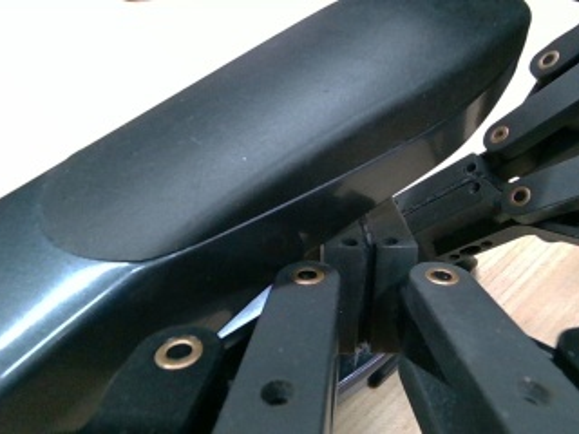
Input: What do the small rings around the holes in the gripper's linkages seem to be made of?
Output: They seem to be made of a brass-coloured metal.
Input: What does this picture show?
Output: A long, rounded black object with a smooth inset panel sits close to the camera, with black jointed gripper parts in front of it and to the right, and a pale wood-look surface below.
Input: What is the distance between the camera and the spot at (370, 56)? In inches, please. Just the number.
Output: 2.6
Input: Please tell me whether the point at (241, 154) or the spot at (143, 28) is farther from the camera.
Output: spot at (143, 28)
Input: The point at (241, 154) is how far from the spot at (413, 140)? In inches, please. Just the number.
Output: 1.1
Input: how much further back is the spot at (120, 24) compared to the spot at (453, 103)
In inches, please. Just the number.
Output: 10.2
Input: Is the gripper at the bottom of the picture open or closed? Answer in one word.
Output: Closed
